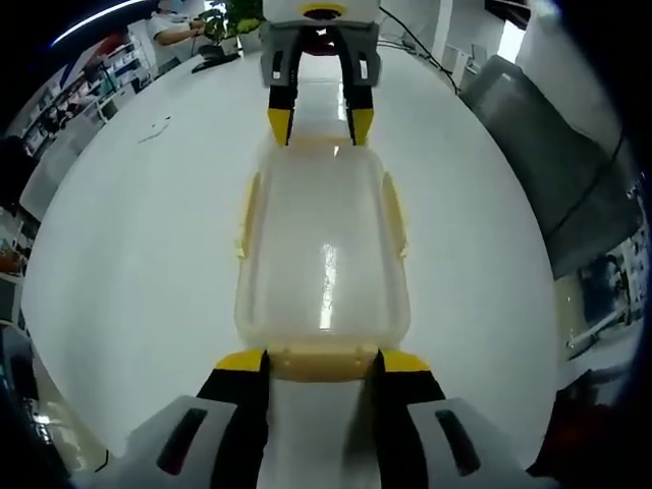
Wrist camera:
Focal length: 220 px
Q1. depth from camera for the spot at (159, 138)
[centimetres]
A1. Looks like 23.6 centimetres.

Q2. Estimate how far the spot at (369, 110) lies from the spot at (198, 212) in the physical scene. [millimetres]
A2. I get 175 millimetres.

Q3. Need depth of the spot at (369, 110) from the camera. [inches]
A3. Maybe 6.0 inches.

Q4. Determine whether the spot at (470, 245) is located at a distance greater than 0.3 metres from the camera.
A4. no

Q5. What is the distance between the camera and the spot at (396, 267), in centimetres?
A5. Its depth is about 13.7 centimetres.

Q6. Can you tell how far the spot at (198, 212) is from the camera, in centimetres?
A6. That's 16.8 centimetres.

